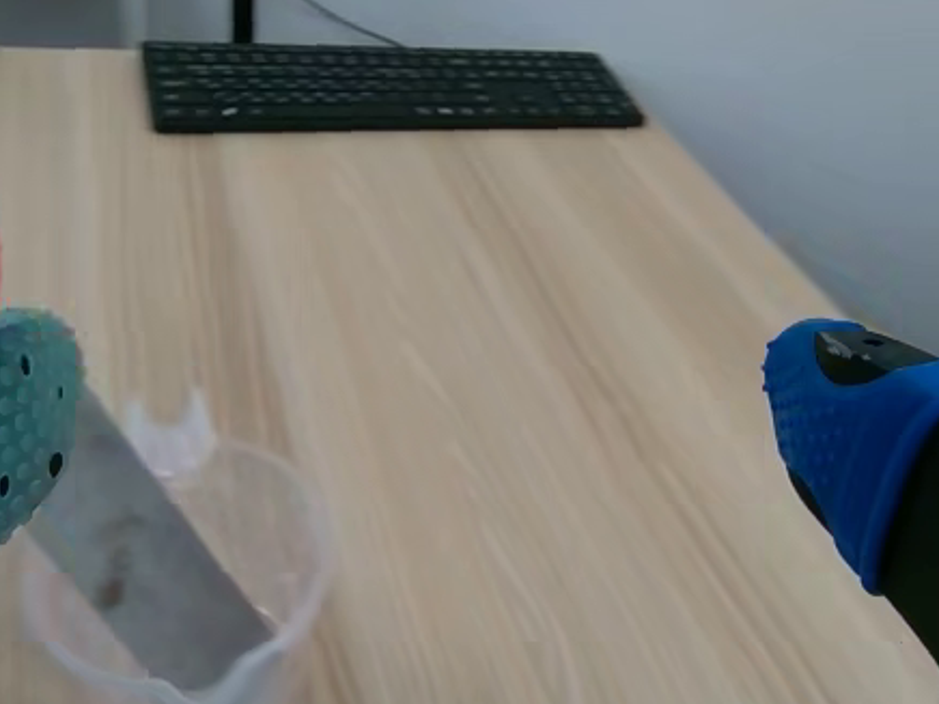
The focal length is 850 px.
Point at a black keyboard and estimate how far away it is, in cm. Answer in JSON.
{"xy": [209, 89], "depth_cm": 62.5}
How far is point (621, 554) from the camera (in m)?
0.403
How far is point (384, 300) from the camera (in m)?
0.510
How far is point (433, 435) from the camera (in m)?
0.437
